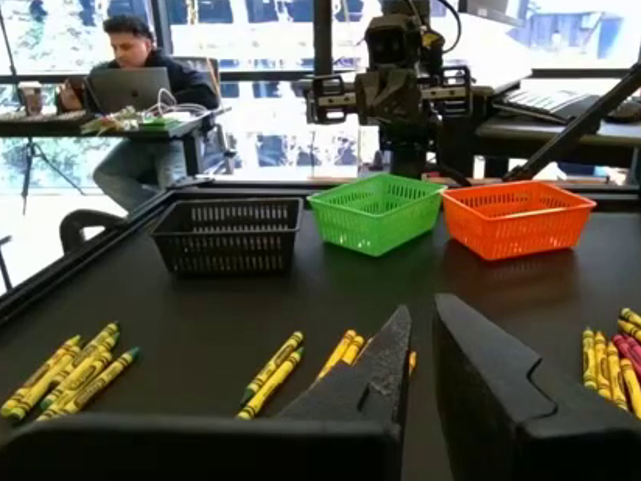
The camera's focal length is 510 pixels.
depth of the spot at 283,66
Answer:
about 3123 mm
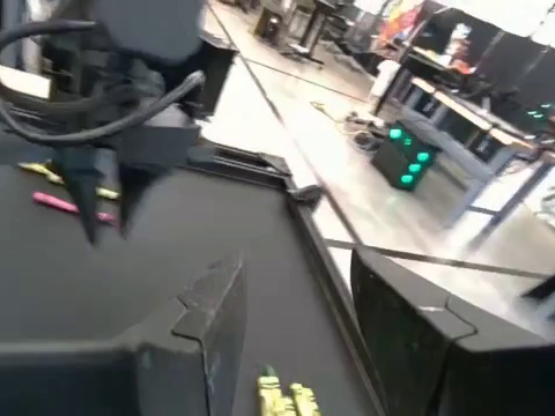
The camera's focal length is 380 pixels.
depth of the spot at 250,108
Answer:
about 3471 mm
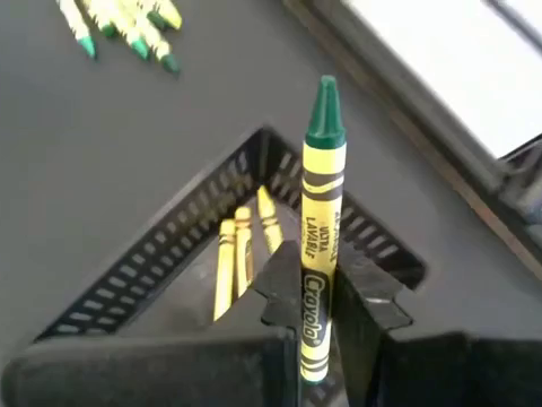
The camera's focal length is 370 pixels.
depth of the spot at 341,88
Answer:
about 251 mm
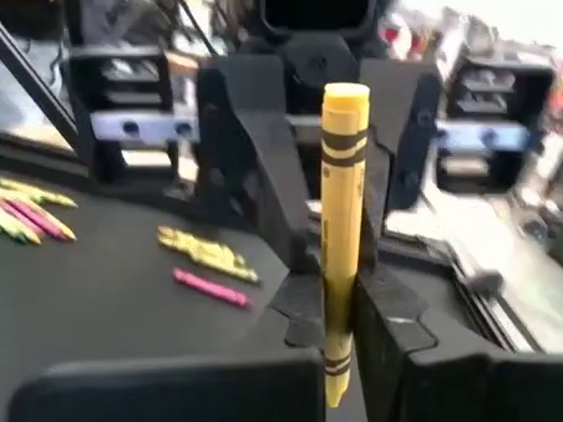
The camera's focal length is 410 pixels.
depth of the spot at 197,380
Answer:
about 39 mm
